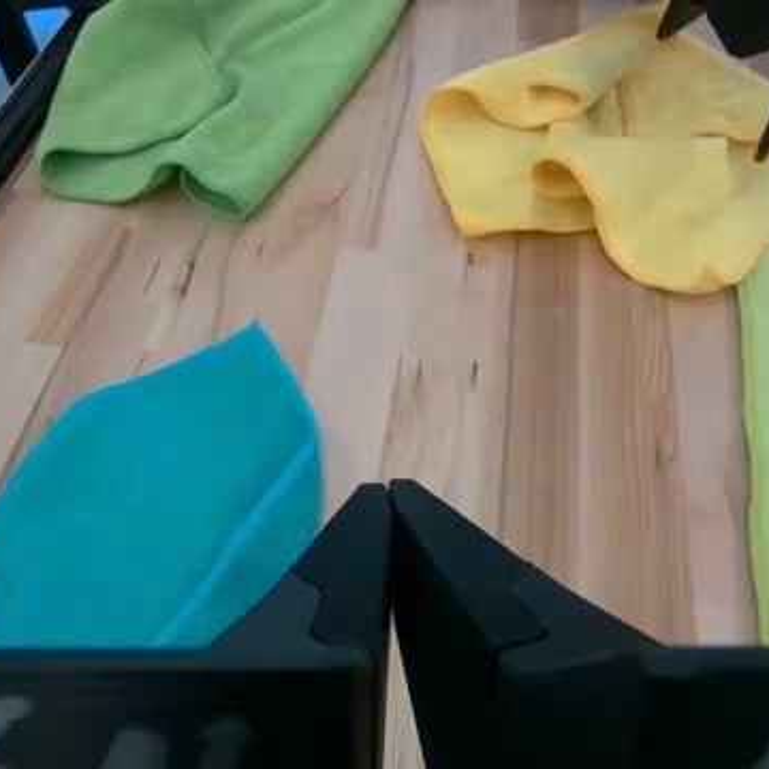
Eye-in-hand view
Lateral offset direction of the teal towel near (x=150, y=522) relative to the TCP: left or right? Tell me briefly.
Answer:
Left, that's it.
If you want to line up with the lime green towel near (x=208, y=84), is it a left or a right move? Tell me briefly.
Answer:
Pretty sure it's left.
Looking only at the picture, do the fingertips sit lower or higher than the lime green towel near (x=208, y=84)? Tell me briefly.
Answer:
The fingertips are lower in the picture.
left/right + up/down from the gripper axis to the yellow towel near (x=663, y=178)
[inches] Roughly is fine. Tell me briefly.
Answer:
That's 7in right and 1in up.
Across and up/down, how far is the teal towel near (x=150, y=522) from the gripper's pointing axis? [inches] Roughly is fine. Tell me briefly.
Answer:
Move the gripper 3in left and 4in down.
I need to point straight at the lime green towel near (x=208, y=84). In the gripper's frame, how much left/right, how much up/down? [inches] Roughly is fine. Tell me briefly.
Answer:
Go 3in left and 4in up.
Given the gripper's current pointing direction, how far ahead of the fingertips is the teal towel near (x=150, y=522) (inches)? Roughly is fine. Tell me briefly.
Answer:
7in from the fingertips.
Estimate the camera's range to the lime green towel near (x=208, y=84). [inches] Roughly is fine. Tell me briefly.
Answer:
About 18in.
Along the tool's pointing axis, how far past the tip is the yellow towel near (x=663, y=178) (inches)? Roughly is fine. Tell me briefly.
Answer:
12in forward.
